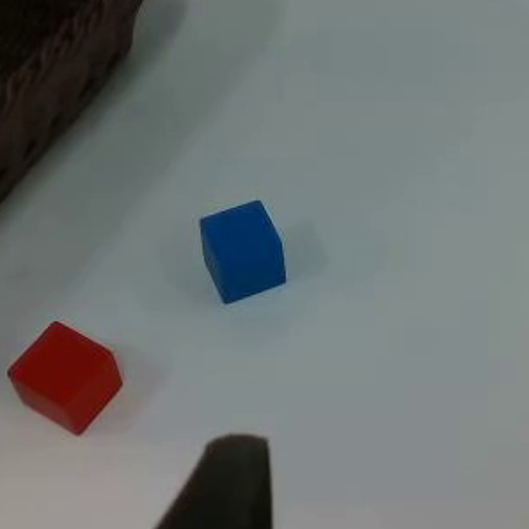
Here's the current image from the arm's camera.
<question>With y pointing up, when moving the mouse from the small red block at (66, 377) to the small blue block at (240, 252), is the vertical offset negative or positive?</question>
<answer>positive</answer>
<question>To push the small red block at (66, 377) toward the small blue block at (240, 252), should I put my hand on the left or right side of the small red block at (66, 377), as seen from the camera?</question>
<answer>left</answer>
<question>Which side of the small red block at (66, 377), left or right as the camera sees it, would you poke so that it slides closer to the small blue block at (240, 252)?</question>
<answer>left</answer>
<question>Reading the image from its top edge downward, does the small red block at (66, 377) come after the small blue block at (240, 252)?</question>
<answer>yes</answer>
